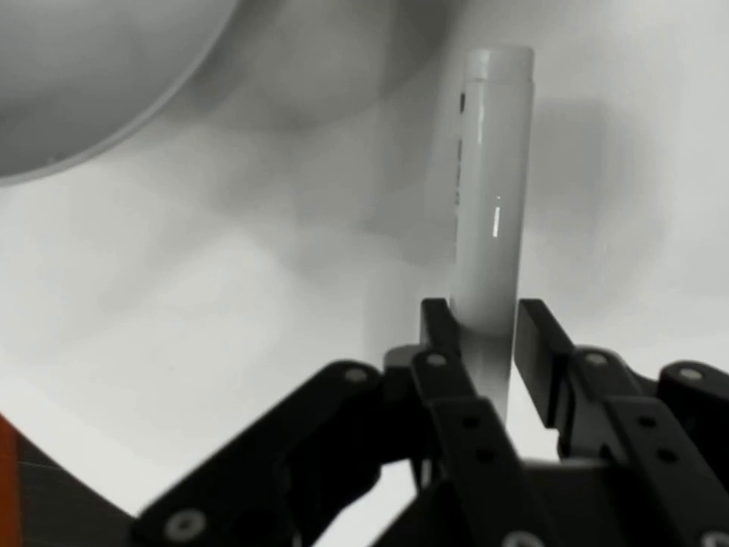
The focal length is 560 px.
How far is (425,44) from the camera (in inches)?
7.03

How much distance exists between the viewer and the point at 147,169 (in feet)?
0.657

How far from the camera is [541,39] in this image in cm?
17.7

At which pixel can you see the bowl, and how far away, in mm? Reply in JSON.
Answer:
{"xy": [42, 91], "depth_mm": 169}

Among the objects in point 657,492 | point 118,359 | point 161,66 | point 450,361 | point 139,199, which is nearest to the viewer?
point 657,492

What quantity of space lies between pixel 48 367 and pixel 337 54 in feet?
0.577

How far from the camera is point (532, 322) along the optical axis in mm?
149

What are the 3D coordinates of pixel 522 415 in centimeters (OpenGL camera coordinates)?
(7.0, -6.3, -24.3)

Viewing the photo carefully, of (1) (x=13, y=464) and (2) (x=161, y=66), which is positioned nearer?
(2) (x=161, y=66)

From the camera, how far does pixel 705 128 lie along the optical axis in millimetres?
187

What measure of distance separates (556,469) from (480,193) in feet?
0.240

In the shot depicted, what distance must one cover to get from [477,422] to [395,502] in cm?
18.4

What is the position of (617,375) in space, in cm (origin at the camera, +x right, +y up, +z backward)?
(5.5, -2.2, -11.9)

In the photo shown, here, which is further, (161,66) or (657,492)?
(161,66)

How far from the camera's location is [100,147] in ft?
0.398

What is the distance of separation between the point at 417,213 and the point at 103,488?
19.9cm

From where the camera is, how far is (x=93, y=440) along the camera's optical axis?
255mm

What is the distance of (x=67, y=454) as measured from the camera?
258 millimetres
